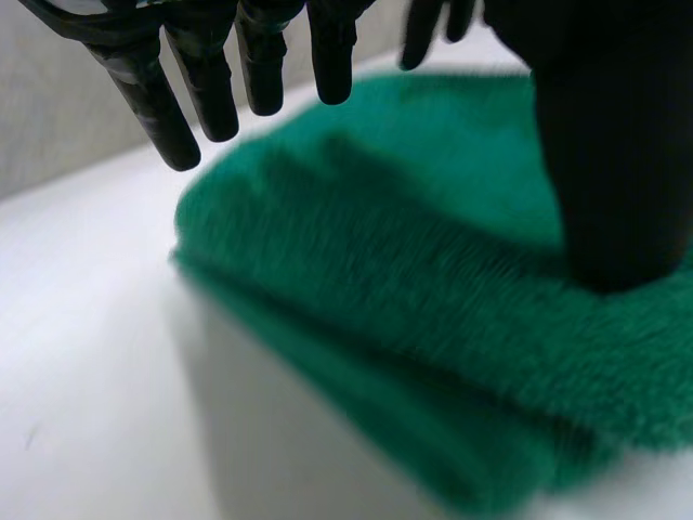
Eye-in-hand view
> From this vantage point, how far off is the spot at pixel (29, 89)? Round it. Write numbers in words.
Fifty-two centimetres
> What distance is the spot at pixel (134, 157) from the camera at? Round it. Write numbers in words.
Fifty-five centimetres
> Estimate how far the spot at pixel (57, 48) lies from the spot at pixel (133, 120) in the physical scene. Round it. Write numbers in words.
Eleven centimetres
